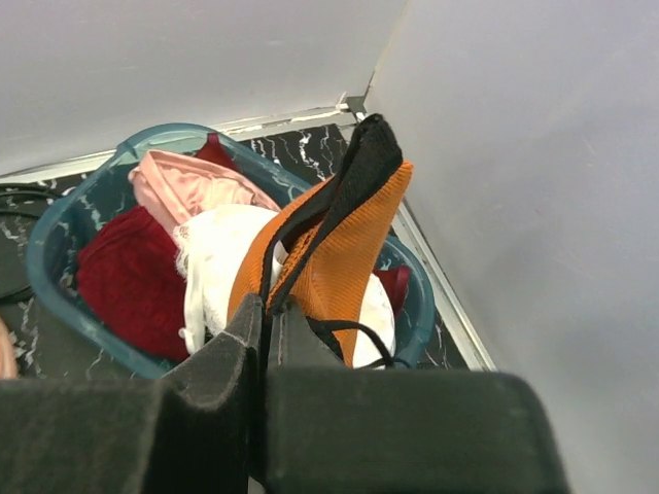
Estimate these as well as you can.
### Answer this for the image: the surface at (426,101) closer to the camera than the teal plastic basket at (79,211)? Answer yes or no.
No.

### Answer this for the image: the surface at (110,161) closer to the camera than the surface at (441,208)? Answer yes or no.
Yes.

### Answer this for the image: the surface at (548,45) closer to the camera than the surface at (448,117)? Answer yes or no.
Yes.

